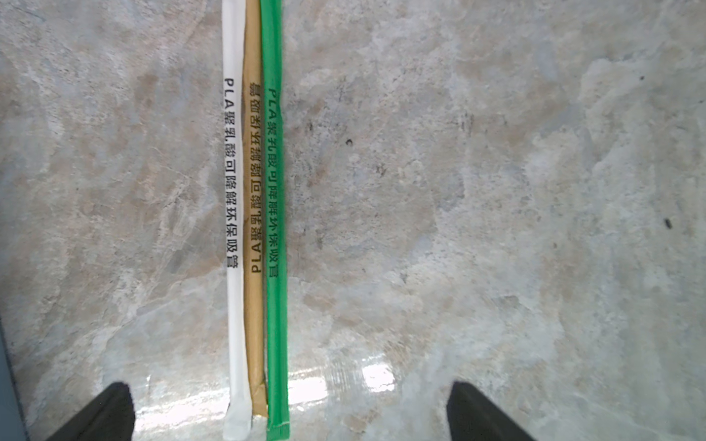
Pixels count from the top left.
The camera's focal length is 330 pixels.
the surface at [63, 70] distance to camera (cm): 15.0
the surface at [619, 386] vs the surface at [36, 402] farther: surface at [619, 386]
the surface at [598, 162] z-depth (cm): 20.2
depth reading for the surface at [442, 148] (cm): 18.6
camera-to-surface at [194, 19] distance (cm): 16.2
